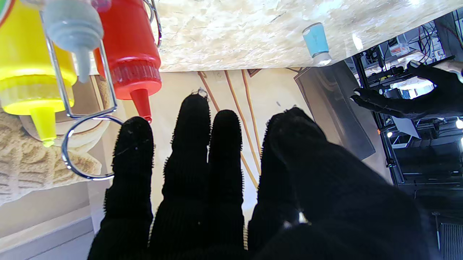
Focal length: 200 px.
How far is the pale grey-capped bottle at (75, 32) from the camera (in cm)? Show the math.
Physical size ≈ 2.1 cm
Opposite edges: (57, 46), (99, 16)
Size in pixels = √((99 − 57)² + (46 − 16)²) = 52 px
Distance from the camera = focal length × physical size / size in pixels = 200 × 2.1 / 52 = 8.1 cm
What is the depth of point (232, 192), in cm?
10.2
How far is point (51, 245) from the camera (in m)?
0.278
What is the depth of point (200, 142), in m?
0.088
